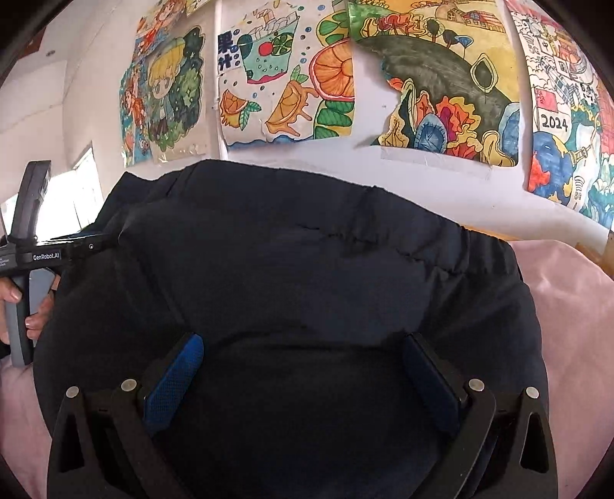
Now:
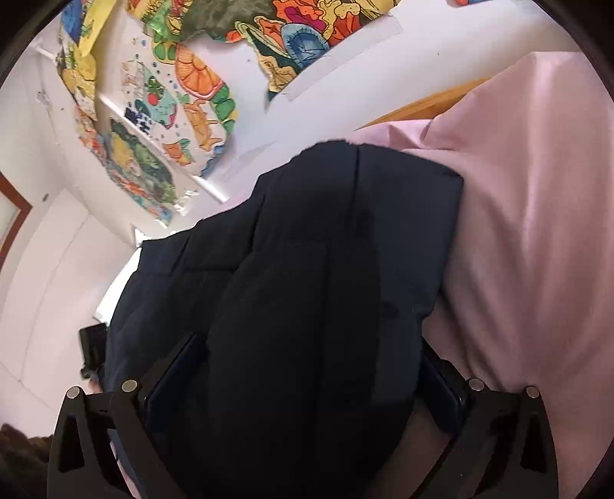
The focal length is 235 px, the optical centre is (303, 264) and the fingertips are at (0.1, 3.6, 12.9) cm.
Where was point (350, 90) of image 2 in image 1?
[428, 186]
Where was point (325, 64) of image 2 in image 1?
[430, 159]
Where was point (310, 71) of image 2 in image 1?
[416, 153]
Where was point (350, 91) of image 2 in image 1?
[428, 187]
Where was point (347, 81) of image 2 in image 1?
[432, 179]
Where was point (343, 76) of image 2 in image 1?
[432, 175]
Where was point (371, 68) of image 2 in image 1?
[452, 184]
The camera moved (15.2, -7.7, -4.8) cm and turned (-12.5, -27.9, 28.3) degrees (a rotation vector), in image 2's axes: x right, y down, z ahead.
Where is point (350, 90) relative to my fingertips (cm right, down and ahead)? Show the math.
Match in image 1: (428, 186)
Lens distortion: too large to triangulate
Estimated depth ≈ 20.5 cm
Right of the camera ≈ 5.3 cm
Down from the camera ≈ -19.4 cm
From the fingertips = (right, down, depth) - fingertips = (5.3, -19.4, 20.5) - (0.1, 3.6, 12.9) = (5.2, -23.0, 7.6) cm
Between the fingers? no
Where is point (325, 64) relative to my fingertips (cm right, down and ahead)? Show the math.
Match in image 1: (430, 159)
Lens distortion: too large to triangulate
Estimated depth ≈ 18.7 cm
Right of the camera ≈ 2.5 cm
Down from the camera ≈ -21.8 cm
From the fingertips = (right, down, depth) - fingertips = (2.5, -21.8, 18.7) - (0.1, 3.6, 12.9) = (2.4, -25.4, 5.8) cm
Between the fingers? no
